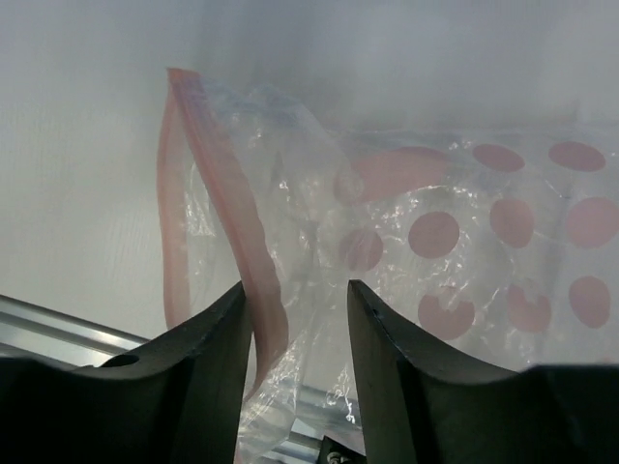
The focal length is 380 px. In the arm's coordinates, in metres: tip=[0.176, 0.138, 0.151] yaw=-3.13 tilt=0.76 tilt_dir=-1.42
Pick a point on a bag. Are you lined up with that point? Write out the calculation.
Bag: pixel (480, 231)
Spot straight below the gripper: (325, 242)
Gap right in the picture ≈ 0.110 m
Gap up in the picture ≈ 0.009 m
Picture right, in the arm's axes = (cos(yaw), sin(yaw)) = (cos(-3.13), sin(-3.13)) = (-1.000, -0.012)
Picture up, in the arm's axes = (-sin(yaw), cos(yaw)) = (0.012, -1.000)
Move = gap right · picture right + gap up · picture up = 0.110 · (-1.000, -0.012) + 0.009 · (0.012, -1.000) = (-0.110, -0.010) m
Target = tip + move = (0.176, 0.138) + (-0.110, -0.010) = (0.066, 0.128) m
Length of the move = √((-0.110)² + (-0.010)²) = 0.110 m
Lined up (within 0.02 m)? 0.110 ≥ 0.02, so no
